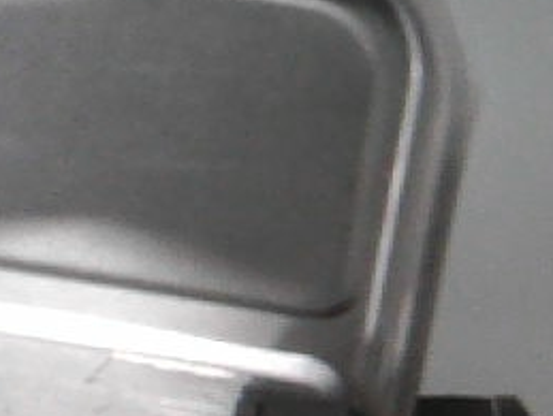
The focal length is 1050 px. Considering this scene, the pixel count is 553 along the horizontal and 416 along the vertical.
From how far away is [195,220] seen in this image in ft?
0.443

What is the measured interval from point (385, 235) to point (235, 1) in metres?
0.033

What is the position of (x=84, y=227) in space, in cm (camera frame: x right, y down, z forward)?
(-2.4, 0.2, 13.8)

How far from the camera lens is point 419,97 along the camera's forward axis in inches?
4.85

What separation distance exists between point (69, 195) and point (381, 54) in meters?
0.043

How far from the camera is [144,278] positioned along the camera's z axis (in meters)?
0.138

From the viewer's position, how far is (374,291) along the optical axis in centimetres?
12.8

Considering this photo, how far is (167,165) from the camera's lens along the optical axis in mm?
133

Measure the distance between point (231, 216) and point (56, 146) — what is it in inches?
0.92

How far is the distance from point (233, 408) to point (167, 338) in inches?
0.49

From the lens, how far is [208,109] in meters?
0.130

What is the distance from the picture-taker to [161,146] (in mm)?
132

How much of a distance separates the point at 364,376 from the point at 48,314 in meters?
0.044

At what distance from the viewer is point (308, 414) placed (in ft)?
0.367

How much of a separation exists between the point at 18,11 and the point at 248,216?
0.037 meters

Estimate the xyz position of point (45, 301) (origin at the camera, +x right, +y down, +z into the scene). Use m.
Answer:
(-0.030, 0.012, 0.141)

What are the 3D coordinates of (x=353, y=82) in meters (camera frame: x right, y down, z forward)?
(0.009, -0.015, 0.126)

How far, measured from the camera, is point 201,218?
0.442 ft
